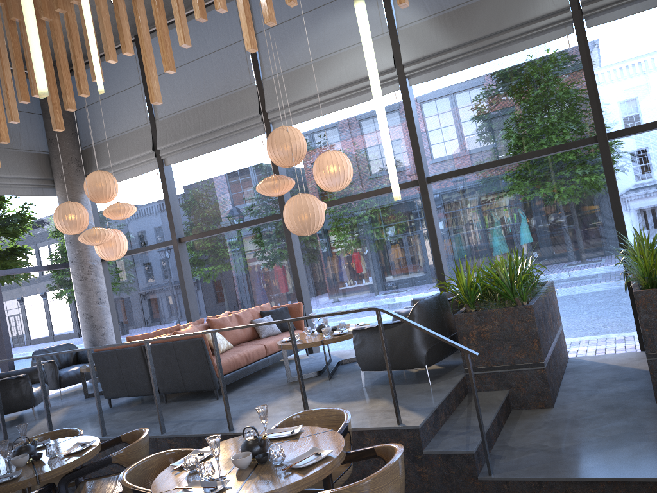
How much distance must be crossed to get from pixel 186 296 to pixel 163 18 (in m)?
4.70

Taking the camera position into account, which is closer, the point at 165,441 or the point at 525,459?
the point at 525,459

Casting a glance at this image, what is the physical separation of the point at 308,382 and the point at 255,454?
2.93 m

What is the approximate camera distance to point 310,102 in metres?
7.74

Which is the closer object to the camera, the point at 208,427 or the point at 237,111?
the point at 208,427

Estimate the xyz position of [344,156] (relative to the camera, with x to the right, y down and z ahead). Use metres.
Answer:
(0.19, -1.03, 6.54)

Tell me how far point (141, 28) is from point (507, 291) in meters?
4.19

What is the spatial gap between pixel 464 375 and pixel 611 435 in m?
1.34

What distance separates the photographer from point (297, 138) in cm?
646

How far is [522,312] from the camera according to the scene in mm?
4924

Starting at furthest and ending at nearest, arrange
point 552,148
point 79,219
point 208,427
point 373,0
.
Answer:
point 79,219 > point 373,0 > point 552,148 > point 208,427

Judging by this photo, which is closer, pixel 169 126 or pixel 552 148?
pixel 552 148

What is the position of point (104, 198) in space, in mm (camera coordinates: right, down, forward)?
(-3213, -685, 8152)

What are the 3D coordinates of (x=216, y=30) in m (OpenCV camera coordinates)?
(-1.66, -3.19, 8.41)

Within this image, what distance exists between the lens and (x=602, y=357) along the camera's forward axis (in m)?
6.19

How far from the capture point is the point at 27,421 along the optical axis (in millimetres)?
6989

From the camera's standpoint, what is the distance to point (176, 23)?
5.22 m

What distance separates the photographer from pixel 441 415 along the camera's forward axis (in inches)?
174

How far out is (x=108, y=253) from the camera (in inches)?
325

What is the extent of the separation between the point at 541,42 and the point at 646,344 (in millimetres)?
3636

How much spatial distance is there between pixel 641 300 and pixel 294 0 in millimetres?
3716

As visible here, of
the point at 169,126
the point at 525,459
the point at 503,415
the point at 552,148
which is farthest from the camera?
the point at 169,126

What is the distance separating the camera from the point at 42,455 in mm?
4259
